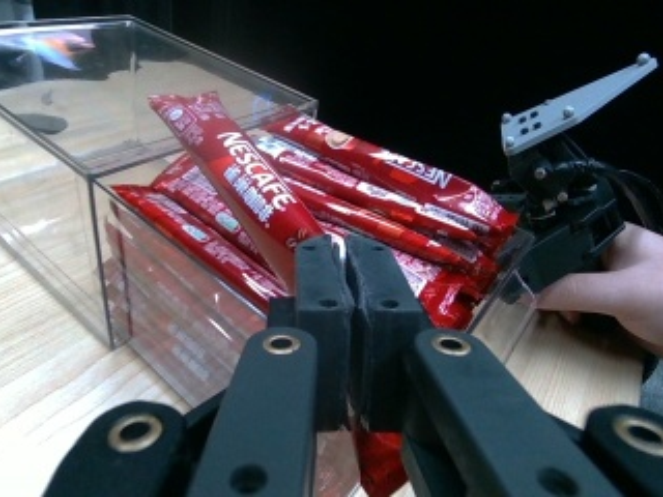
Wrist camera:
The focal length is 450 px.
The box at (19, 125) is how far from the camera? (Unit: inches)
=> Its depth is about 7.4in.
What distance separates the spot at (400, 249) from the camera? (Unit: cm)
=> 19.6cm, roughly.
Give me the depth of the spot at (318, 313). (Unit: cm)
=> 7.8cm or so.
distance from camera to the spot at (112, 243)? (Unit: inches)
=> The depth is 7.6in.
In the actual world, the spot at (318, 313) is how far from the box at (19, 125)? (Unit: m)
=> Around 0.186m.
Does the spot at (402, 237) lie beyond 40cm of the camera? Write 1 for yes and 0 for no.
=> 0
